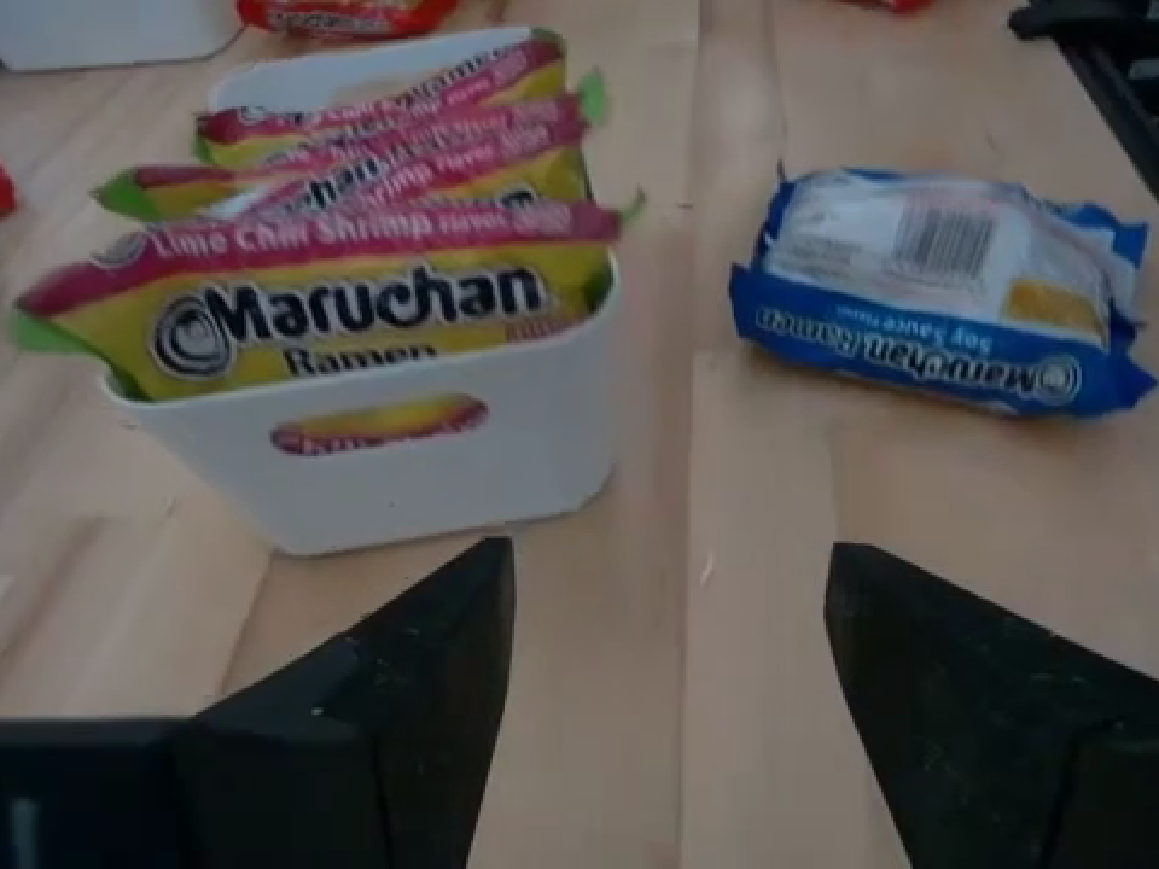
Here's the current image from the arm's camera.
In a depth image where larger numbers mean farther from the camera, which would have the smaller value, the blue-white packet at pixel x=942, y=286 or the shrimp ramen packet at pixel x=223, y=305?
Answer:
the shrimp ramen packet
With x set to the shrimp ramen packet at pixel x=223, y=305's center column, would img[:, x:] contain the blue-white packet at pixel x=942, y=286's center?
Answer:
yes
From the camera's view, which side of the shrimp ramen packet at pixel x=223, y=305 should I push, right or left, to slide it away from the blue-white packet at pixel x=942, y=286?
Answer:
right
